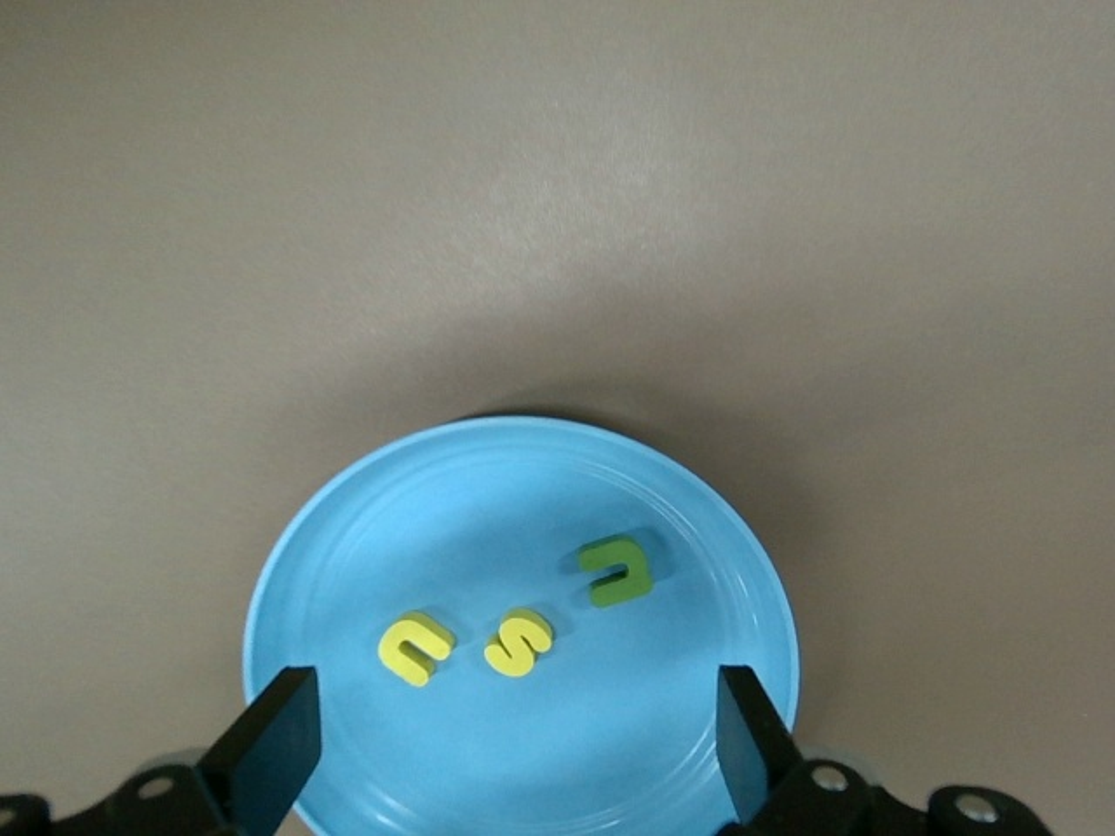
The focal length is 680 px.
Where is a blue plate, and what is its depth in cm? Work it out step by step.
Pixel: (462, 523)
Edges: (248, 626), (791, 626)
Apparent size = 791 - 248 = 543 px
Actual size ≈ 18.8 cm
Distance from the camera = focal length * actual size / apparent size = 680 * 18.8 / 543 = 23.5 cm
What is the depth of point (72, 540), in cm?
25.3
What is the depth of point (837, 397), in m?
0.239
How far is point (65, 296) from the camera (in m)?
0.235
